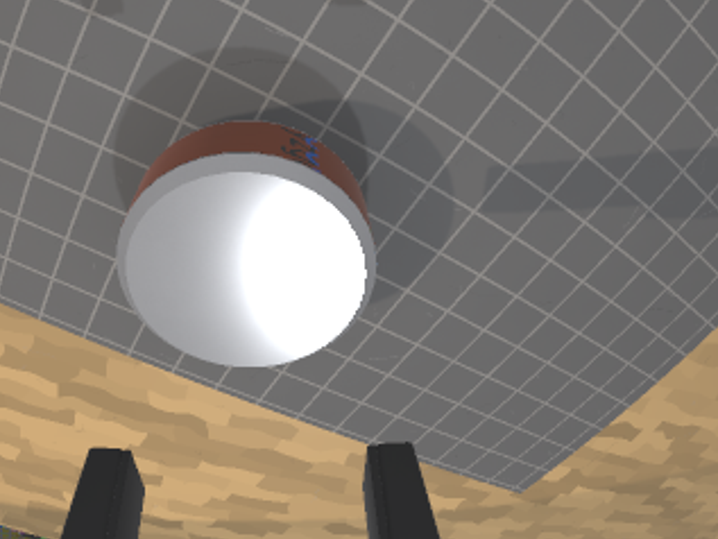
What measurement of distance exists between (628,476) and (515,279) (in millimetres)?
204

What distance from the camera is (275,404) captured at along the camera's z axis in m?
0.270

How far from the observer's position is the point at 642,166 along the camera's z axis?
213 millimetres

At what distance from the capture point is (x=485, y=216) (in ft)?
0.723

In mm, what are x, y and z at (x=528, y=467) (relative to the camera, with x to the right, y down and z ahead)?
(101, 114, 323)

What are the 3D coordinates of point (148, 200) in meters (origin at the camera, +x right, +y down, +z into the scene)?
(-0.062, -0.021, 0.166)

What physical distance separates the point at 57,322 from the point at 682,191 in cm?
27.0

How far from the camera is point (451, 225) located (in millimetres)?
221

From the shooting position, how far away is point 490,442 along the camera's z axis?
0.998 ft

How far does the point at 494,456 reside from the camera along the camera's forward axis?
1.024 feet

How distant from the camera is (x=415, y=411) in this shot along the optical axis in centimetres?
28.2

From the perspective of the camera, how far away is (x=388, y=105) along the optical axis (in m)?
0.191
